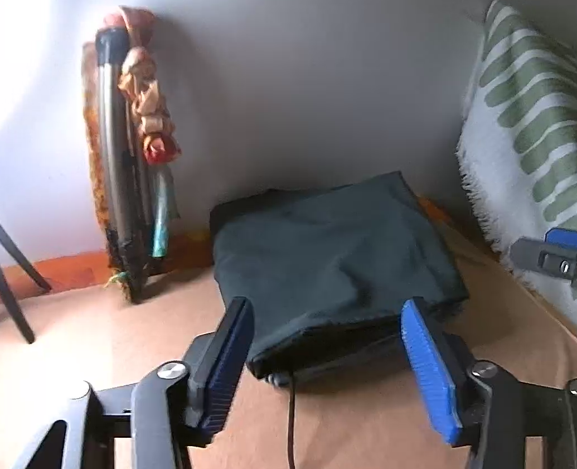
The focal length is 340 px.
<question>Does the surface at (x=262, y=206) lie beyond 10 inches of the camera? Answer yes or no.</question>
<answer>yes</answer>
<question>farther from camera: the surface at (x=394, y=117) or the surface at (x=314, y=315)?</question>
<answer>the surface at (x=394, y=117)</answer>
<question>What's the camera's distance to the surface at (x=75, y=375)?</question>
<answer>approximately 10.4 inches</answer>
